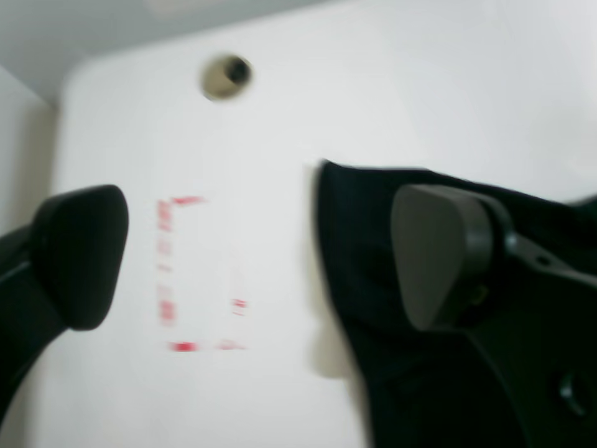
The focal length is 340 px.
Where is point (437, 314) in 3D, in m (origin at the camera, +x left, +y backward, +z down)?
(-0.030, -0.076, 0.020)

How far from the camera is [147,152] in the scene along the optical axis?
16.20 inches

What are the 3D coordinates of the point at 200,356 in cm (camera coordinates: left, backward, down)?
(9.4, -31.3, 12.6)

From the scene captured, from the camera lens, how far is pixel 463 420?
10.17 inches

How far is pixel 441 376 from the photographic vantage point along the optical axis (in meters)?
0.27

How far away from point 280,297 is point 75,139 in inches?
14.73

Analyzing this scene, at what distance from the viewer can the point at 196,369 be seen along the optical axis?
31.0 centimetres

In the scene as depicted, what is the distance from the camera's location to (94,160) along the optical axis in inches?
16.81

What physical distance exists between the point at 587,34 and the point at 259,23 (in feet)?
1.18

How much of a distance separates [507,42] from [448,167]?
0.512ft

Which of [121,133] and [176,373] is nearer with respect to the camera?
[176,373]

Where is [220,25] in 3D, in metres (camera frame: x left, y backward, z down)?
(0.111, -0.472, -0.282)

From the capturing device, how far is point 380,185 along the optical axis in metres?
0.34

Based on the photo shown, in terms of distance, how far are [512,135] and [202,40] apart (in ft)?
1.31

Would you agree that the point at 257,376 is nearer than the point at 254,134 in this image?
Yes

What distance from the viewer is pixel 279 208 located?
13.81 inches

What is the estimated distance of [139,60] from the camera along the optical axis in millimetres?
477

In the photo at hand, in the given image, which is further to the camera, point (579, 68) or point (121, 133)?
point (121, 133)

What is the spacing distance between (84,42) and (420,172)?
0.51 metres

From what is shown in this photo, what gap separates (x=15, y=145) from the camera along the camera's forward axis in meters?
0.47

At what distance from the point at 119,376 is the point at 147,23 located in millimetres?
461
